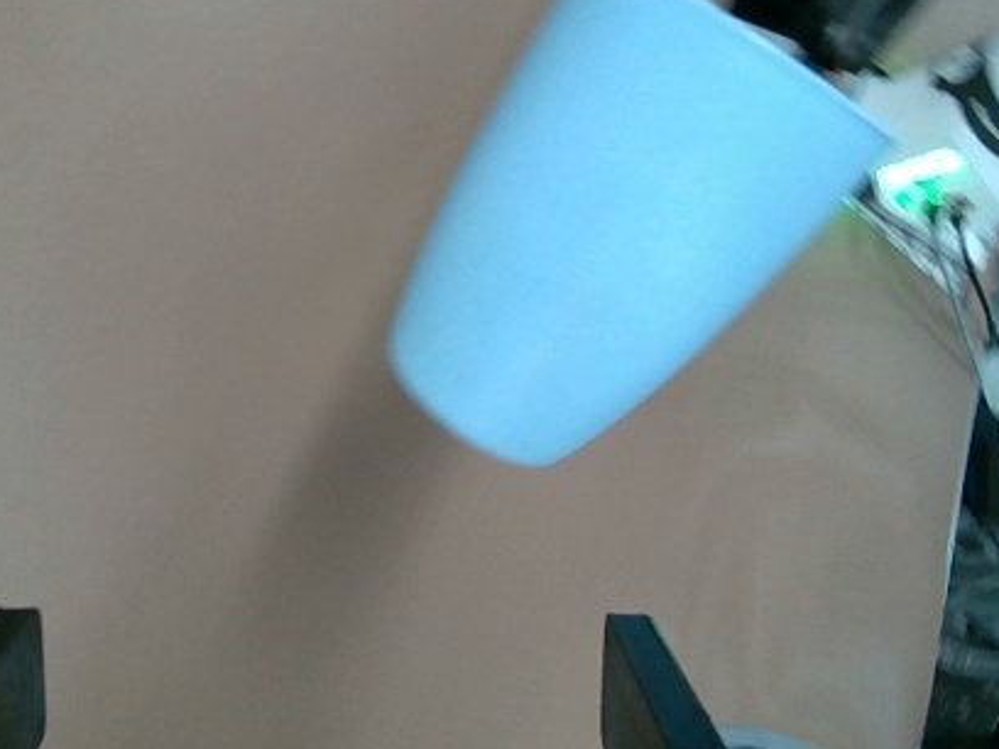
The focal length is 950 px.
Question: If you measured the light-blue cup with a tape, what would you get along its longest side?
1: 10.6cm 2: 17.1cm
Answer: 2

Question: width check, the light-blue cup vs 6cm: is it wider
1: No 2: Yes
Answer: 2

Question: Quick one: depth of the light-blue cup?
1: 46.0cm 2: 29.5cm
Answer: 2

